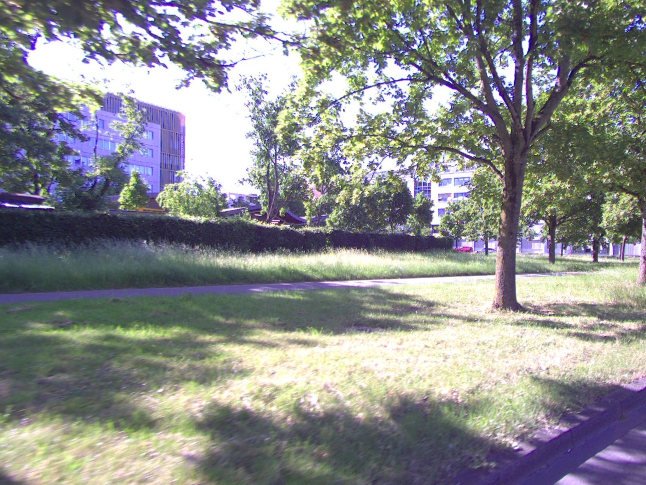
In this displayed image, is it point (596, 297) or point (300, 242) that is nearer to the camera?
point (596, 297)

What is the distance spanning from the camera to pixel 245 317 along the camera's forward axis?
851cm

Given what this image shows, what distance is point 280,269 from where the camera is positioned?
16.0 meters

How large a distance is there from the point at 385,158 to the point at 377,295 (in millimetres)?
3454

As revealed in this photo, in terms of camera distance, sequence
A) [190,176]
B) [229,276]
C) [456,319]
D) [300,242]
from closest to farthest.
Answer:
1. [456,319]
2. [229,276]
3. [190,176]
4. [300,242]

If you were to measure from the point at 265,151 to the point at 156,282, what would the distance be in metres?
22.4

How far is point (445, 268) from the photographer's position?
20281mm

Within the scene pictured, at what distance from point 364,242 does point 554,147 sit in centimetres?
3167

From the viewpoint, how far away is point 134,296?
388 inches

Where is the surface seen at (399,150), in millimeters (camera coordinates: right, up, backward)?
(1983, 2292, -11601)

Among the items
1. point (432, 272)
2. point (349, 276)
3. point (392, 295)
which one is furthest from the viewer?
point (432, 272)

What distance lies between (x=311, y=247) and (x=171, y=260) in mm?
21523

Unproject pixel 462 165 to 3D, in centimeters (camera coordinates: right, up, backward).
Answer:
(495, 262, -1569)

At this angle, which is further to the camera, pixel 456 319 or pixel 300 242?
pixel 300 242

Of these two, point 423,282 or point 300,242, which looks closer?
point 423,282

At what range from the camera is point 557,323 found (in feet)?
25.2

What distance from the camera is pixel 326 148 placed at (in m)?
10.7

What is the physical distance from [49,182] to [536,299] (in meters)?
32.4

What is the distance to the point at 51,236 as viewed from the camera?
2173cm

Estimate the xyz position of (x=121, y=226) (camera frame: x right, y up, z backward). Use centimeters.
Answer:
(-1023, 77, -2420)

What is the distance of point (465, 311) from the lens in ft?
30.4

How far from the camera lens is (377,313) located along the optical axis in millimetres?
8903

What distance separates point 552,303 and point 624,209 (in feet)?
49.1
